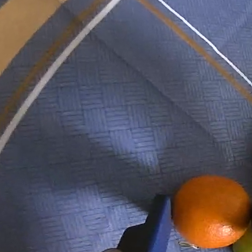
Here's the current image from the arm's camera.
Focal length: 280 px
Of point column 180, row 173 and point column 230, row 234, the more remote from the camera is point column 180, row 173.
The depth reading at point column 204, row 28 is 5.9 inches.
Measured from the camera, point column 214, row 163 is 5.5 inches away.
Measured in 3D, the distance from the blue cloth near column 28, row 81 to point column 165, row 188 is 3.3 inches.
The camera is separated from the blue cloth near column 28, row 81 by 5.0 inches.
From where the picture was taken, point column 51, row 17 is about 5.2 inches away.
